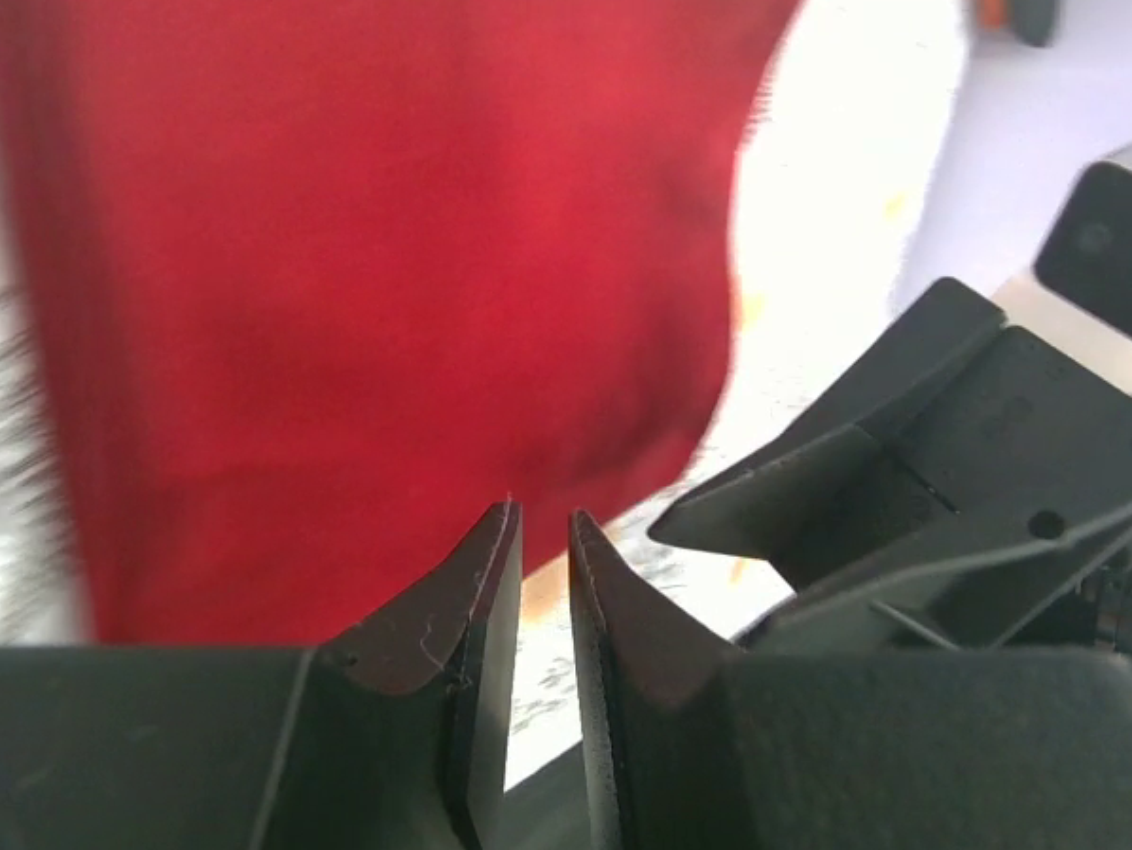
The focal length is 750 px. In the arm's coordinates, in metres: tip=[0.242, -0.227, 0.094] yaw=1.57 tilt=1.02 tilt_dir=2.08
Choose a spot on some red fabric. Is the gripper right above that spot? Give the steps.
Red fabric: pixel (368, 237)
Going straight down, the gripper lands at: (365, 454)
Error right in the image ≈ 0.007 m
Error up in the image ≈ 0.049 m
Image right, in the arm's axes = (cos(yaw), sin(yaw)) = (cos(1.57), sin(1.57)) = (0.001, 1.000)
Image up, in the arm's axes = (-sin(yaw), cos(yaw)) = (-1.000, 0.001)
Move = error right × image right + error up × image up = 0.007 × (0.001, 1.000) + 0.049 × (-1.000, 0.001) = (-0.049, 0.007) m
New position = tip + move = (0.242, -0.227) + (-0.049, 0.007) = (0.193, -0.220) m
Distance to move = √((-0.049)² + 0.007²) = 0.049 m
Lined up (within 0.02 m)? 0.049 ≥ 0.02, so no
